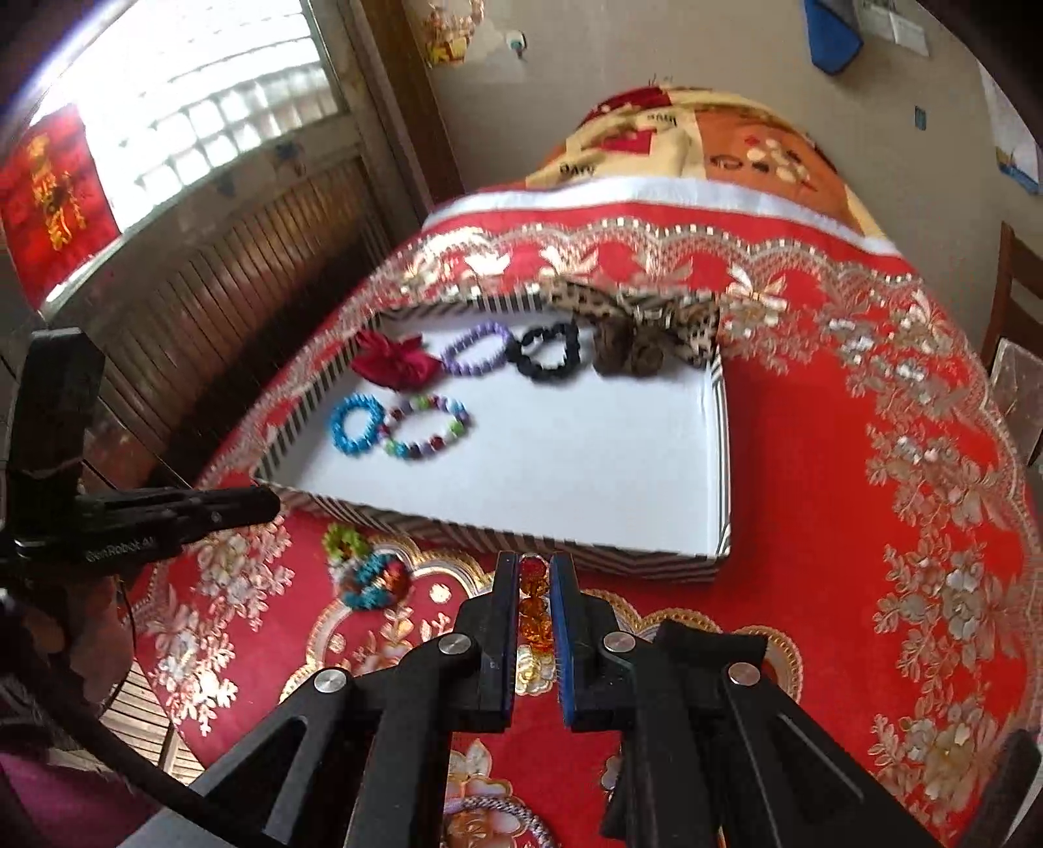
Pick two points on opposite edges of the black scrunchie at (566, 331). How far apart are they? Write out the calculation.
Real span ≈ 5.9 cm
Edges: (507, 359), (579, 348)
Apparent span = √((579 − 507)² + (359 − 348)²) = 73 px
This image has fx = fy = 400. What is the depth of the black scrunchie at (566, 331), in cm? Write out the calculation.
Distance = focal length × real span ÷ apparent span = 400 × 5.9 ÷ 73 = 32.3 cm
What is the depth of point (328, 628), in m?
0.221
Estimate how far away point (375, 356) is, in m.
0.324
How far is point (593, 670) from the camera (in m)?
0.074
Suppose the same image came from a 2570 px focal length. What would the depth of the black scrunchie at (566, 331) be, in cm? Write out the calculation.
Distance = focal length × real span ÷ apparent span = 2570 × 5.9 ÷ 73 = 207.7 cm
